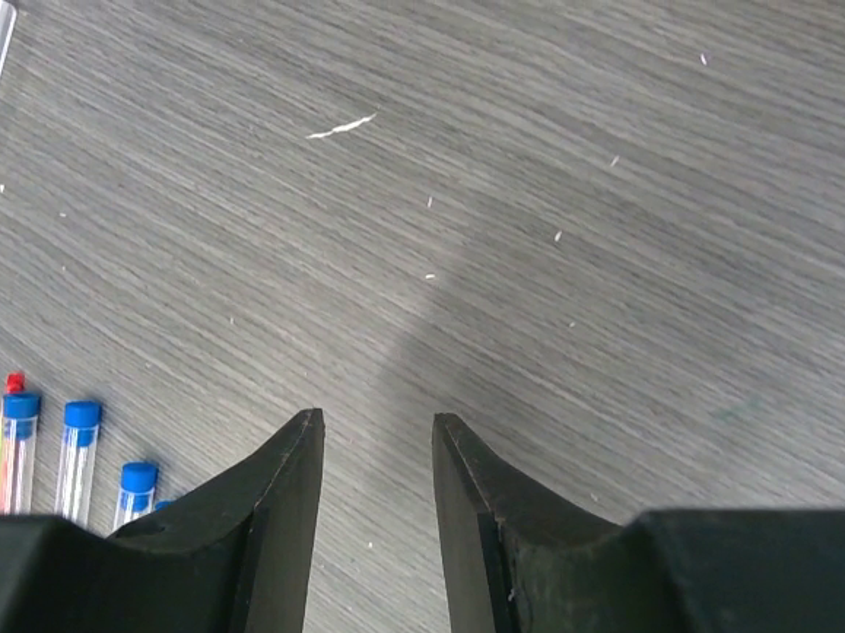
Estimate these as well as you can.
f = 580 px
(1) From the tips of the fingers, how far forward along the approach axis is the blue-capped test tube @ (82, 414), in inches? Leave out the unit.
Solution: 2
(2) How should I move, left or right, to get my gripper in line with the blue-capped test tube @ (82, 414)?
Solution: left
